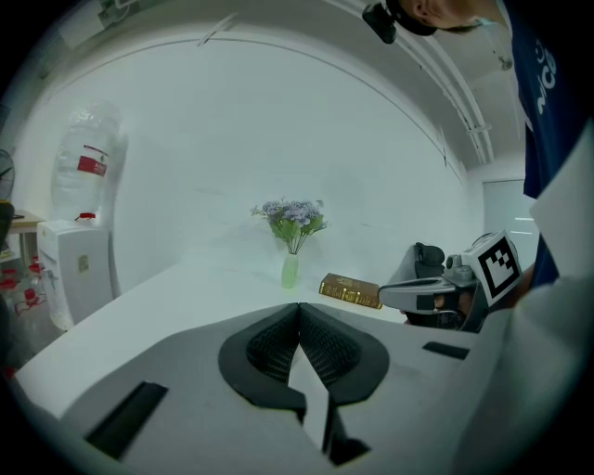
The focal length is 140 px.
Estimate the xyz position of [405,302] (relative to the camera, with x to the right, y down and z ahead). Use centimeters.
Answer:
(14.0, 8.6, 14.6)

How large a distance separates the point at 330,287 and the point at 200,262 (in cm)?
53.2

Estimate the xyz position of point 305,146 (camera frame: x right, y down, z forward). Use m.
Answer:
(0.040, -0.435, 0.602)

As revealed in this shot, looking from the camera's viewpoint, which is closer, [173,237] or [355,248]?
[173,237]

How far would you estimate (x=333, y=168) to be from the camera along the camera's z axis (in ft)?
2.14

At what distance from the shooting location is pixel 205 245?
0.52m

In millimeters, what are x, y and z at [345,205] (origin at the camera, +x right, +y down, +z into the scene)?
(247, -162, 689)

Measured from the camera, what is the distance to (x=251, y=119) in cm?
51.8

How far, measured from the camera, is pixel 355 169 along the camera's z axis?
69.2 cm

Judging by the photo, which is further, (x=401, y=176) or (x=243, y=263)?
(x=401, y=176)

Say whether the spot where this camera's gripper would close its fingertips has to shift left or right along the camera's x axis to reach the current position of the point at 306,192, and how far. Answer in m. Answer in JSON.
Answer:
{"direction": "right", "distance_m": 0.035}

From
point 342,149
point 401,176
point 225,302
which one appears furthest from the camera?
point 401,176

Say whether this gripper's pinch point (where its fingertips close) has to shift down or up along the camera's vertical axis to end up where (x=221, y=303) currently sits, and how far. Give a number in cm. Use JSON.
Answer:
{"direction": "down", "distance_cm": 11.7}

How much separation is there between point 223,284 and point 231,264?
148mm

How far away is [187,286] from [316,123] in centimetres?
88.7

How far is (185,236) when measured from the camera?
0.49 meters

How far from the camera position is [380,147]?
73.6 centimetres

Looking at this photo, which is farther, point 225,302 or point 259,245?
point 259,245

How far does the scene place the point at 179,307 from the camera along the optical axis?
0.24 meters

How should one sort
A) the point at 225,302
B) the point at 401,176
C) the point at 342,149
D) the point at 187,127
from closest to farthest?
the point at 225,302
the point at 187,127
the point at 342,149
the point at 401,176

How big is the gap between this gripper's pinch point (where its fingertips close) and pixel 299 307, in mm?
10

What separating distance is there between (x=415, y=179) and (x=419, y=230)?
40.6 cm

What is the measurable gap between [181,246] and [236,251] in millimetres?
238

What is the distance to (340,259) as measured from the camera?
705 millimetres

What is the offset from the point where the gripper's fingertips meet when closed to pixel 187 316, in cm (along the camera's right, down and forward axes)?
(-23.7, 11.3, 11.4)

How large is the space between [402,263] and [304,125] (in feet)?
3.55

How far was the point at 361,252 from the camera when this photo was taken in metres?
0.74
